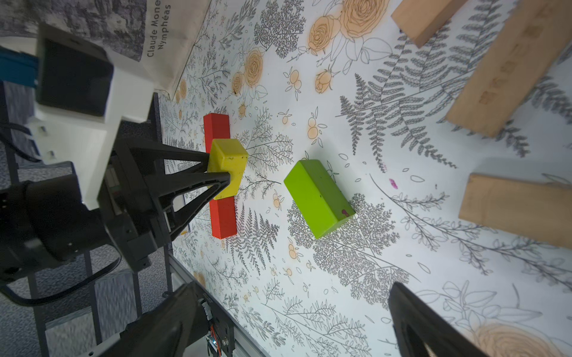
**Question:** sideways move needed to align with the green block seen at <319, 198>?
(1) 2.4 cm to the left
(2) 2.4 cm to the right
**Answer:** (2)

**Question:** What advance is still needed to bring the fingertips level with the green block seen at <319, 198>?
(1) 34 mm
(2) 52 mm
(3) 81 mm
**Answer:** (3)

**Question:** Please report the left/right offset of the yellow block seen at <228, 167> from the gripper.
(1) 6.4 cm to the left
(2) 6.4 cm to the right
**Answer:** (1)

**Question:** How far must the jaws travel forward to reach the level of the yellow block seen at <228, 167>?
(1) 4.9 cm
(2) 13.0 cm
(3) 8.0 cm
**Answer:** (2)

